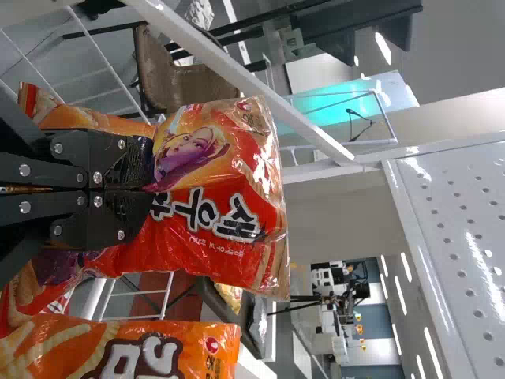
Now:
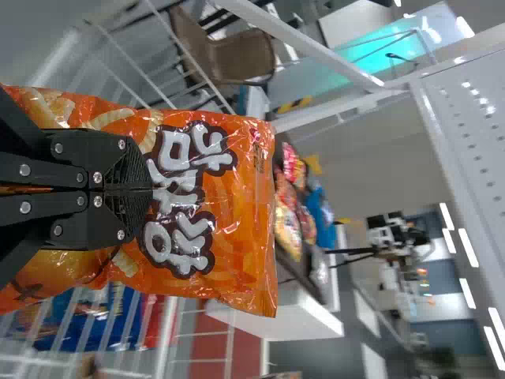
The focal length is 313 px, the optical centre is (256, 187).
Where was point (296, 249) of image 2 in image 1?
[236, 301]
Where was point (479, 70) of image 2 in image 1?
[457, 162]
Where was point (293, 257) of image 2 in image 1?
[232, 309]
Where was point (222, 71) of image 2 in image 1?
[184, 97]
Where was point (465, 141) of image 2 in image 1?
[445, 247]
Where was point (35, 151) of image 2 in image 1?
on the gripper
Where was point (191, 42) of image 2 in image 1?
[154, 64]
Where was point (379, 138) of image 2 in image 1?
[331, 188]
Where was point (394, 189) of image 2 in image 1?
[340, 238]
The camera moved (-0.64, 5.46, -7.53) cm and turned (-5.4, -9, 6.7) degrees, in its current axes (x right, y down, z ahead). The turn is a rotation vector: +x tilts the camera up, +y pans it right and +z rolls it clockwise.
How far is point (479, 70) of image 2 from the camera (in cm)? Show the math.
In image 1: (457, 162)
Lens distortion: small
With the camera's turn undone = (457, 162) rotated by (5.4, 9, -6.7) degrees = (532, 97)
Shift in x = 532 − 479 = 53 px
Pixels from centre = 532 − 256 = 276 px
Depth = (focal length × move right − pixels from centre × move ahead) / shift = (313 × (-0.64) − 276 × (-7.53)) / 53 = (-200.32 − (-2078.28)) / 53 = 1877.96 / 53 = 35.4 cm
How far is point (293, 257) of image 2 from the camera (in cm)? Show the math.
In image 1: (232, 309)
Lens distortion: small
With the camera's turn undone = (232, 309) rotated by (5.4, 9, -6.7) degrees = (294, 276)
Shift in y = 276 − 257 = 19 px
Pixels from centre = 276 − 187 = 89 px
Depth = (focal length × move down − pixels from centre × move ahead) / shift = (313 × 5.46 − 89 × (-7.53)) / 19 = (1708.98 − (-670.17)) / 19 = 2379.15 / 19 = 125.2 cm
